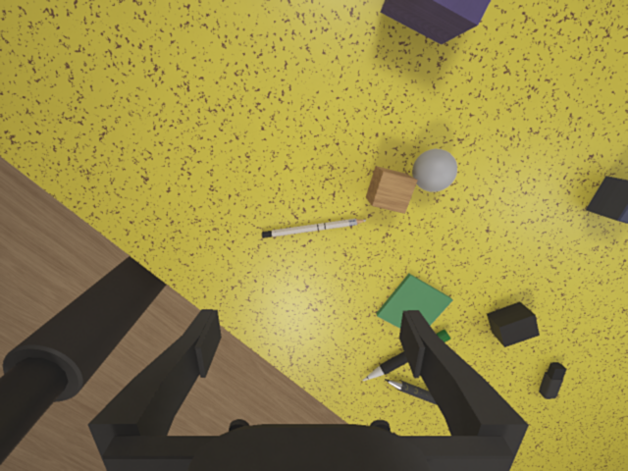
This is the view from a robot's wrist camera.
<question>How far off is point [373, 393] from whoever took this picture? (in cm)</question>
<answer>41.8</answer>
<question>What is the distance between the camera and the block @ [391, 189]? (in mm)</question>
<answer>279</answer>
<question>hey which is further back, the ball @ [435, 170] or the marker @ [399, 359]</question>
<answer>marker</answer>
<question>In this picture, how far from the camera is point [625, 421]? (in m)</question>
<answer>0.454</answer>
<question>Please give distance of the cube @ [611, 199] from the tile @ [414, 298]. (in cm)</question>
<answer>21.7</answer>
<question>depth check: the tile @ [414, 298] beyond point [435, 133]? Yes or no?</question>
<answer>yes</answer>
